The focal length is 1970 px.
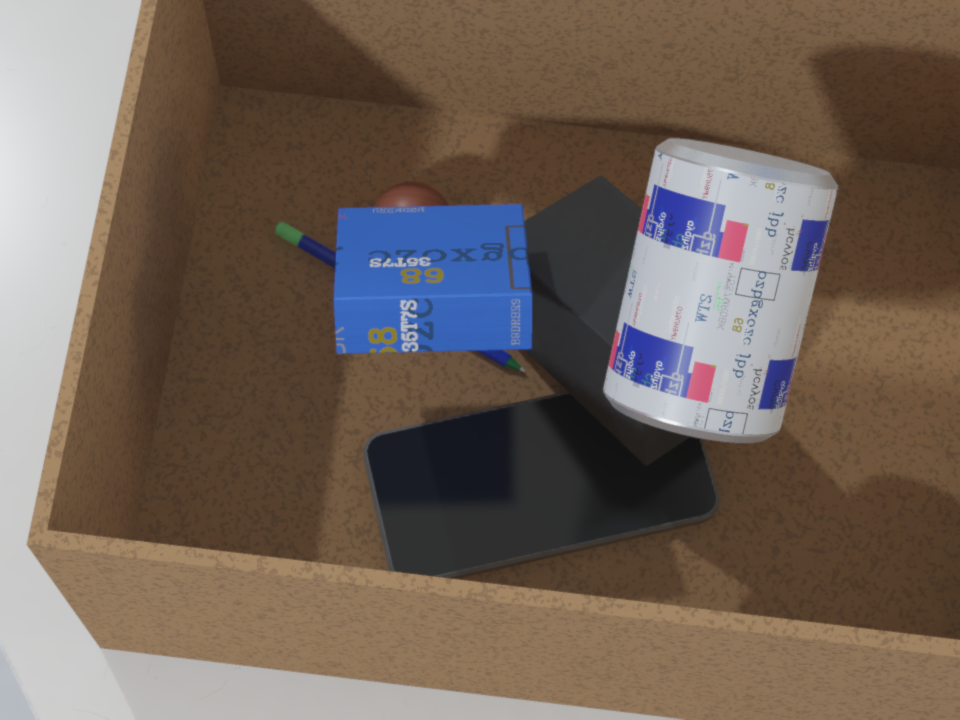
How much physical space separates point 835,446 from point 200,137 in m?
0.342

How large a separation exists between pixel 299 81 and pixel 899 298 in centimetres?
31.7

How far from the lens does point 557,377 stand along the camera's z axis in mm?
925

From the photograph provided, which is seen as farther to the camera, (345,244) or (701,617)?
(345,244)

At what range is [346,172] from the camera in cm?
98.9

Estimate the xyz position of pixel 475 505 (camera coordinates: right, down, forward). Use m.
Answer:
(-0.002, 0.068, 0.918)

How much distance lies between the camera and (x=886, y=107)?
37.26 inches

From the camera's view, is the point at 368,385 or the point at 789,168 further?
the point at 368,385

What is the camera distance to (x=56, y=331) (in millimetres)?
958

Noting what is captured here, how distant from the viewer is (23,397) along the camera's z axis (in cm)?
94.5

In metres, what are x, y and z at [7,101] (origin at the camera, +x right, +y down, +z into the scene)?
(-0.240, -0.131, 1.004)

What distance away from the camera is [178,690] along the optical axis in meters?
0.895

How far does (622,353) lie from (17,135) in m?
0.372

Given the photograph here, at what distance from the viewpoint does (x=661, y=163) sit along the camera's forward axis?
77.9 centimetres

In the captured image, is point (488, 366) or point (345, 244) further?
point (488, 366)

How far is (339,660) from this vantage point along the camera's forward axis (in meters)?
0.865

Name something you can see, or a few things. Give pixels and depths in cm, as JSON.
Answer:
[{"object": "can", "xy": [718, 290], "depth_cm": 76.5}]

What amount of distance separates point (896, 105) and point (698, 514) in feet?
0.716
